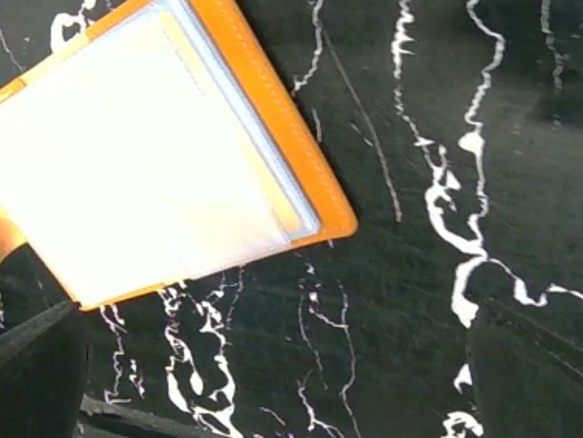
nearest to cam (the spot at pixel (551, 384)|the spot at pixel (221, 263))	the spot at pixel (551, 384)
spatial distance the spot at pixel (65, 78) to the spot at pixel (334, 341)	14.6 centimetres
depth reading for the spot at pixel (277, 400)	31.0 centimetres
camera depth of the spot at pixel (334, 341)	27.5 centimetres
estimated depth of the spot at pixel (65, 78)	24.2 centimetres
